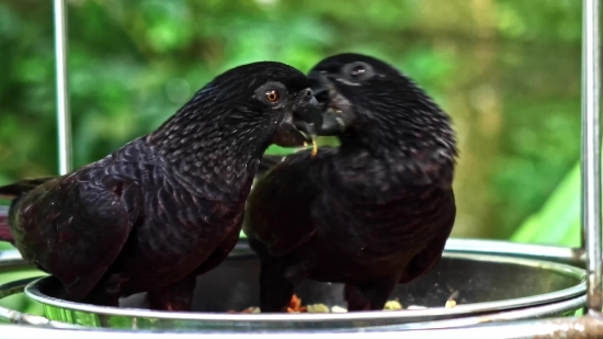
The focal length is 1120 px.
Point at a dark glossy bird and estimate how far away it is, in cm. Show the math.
Location: (357, 190)
Edges: (283, 311), (410, 80)
Apparent span = √((410 − 283)² + (311 − 80)²) = 264 px
Physical span ≈ 15.6 cm
Depth = focal length × physical span / apparent span = 1120 × 15.6 / 264 = 66.2 cm
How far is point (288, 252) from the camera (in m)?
0.681
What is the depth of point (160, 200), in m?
0.652
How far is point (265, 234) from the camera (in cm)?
68.9
